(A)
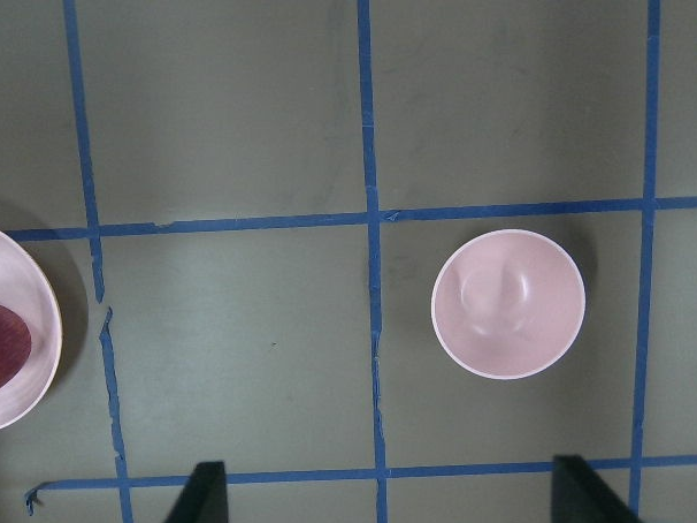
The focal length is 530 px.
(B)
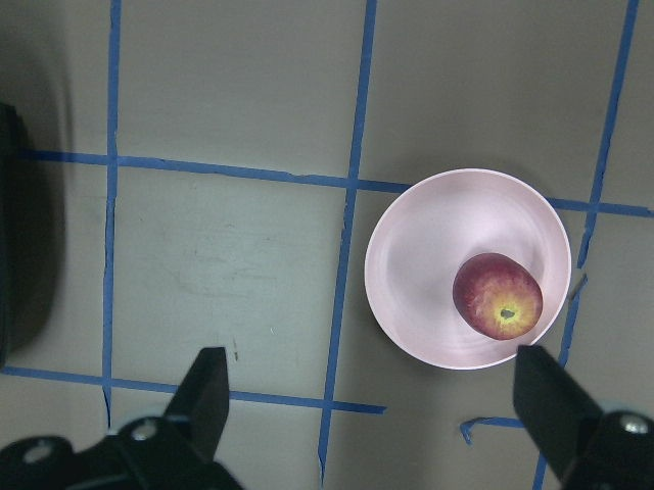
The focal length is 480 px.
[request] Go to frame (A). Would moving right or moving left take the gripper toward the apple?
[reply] left
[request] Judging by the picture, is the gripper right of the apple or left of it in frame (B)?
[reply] left
